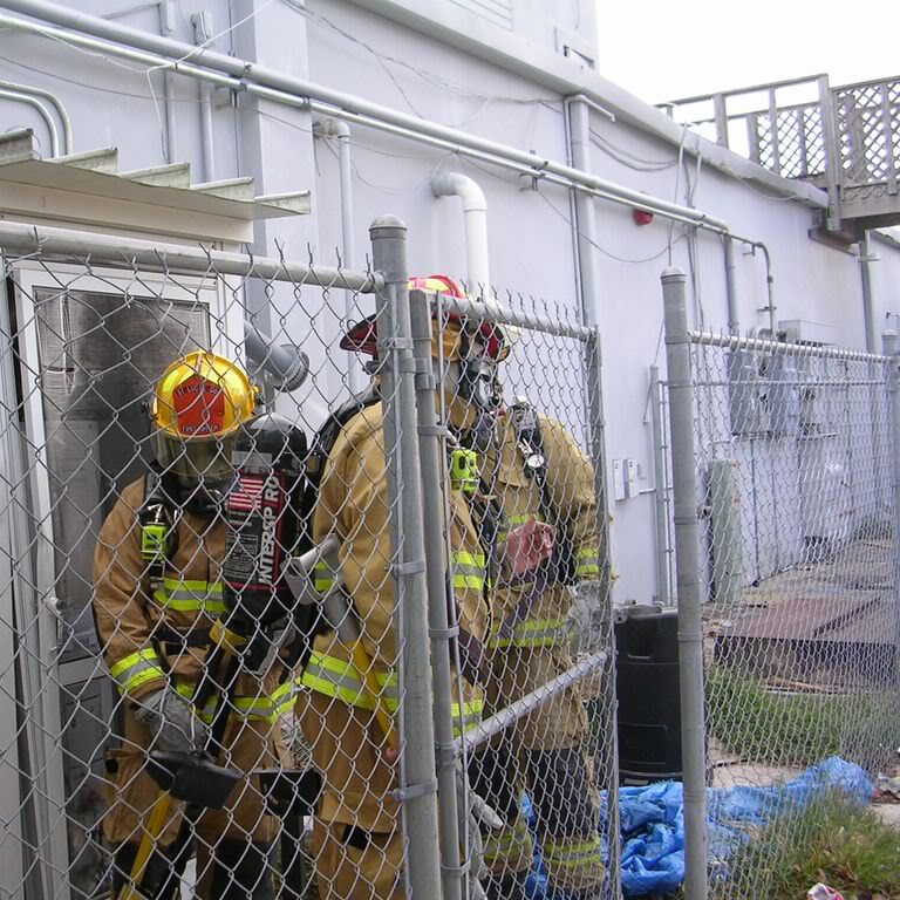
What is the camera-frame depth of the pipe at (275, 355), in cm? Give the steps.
Edges: (244, 342), (309, 374)
Actual span across the line of sight ≈ 27.4 cm
Span in the image = √((309 − 244)² + (374 − 342)²) = 72 px
Focal length ≈ 1320 px
Depth = focal length × actual span ÷ span in the image = 1320 × 27.4 ÷ 72 = 502.3 cm
